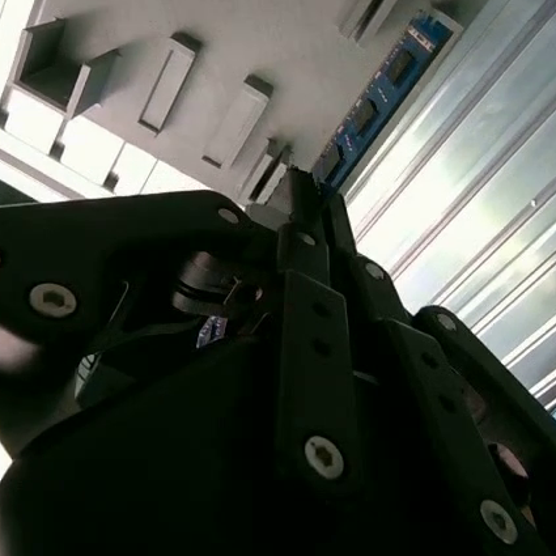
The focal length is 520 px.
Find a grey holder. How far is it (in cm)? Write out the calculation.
Location: (68, 85)
Opposite edges: (21, 41), (103, 91)
Apparent size = sqrt((103 - 21)^2 + (91 - 41)^2) = 96 px
Physical size ≈ 5.0 cm
Distance = focal length * physical size / apparent size = 520 * 5.0 / 96 = 27.1 cm
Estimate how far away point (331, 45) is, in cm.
28.7
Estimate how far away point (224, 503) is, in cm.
6.3
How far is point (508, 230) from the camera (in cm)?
33.9
